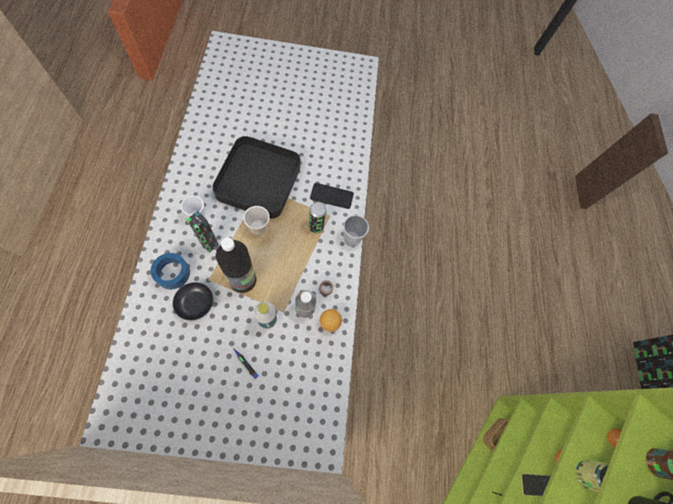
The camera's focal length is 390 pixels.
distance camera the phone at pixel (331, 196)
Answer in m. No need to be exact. 1.4 m
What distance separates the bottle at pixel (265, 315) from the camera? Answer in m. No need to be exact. 1.1 m
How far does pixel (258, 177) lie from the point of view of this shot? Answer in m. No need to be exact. 1.4 m
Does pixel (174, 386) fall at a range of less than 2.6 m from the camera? yes
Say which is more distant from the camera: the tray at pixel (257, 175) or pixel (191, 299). the tray at pixel (257, 175)
